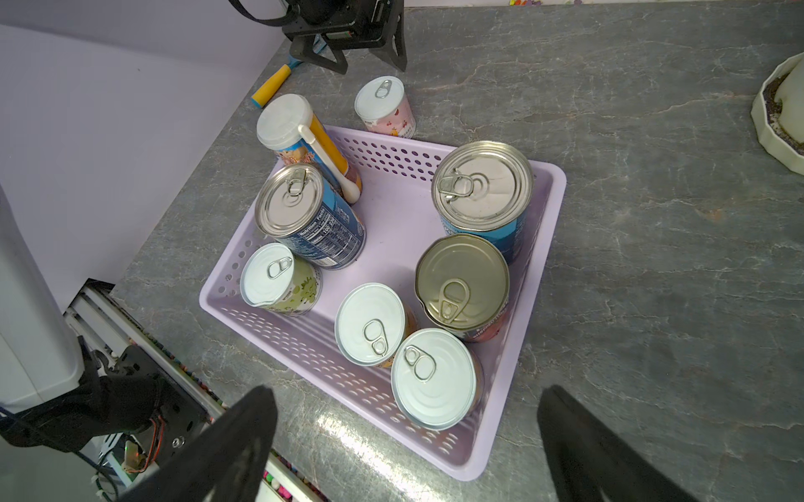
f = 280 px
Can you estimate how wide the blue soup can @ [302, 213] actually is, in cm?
Looks like 7.5 centimetres.
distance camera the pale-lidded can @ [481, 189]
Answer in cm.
It's about 24.1 centimetres away.
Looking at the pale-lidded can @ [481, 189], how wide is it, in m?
About 0.081 metres across.
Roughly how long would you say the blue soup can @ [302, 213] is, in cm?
About 13.4 centimetres.
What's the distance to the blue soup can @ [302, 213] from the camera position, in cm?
Maybe 28.9 centimetres.
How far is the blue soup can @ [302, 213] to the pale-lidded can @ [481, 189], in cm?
Around 17.7 centimetres.
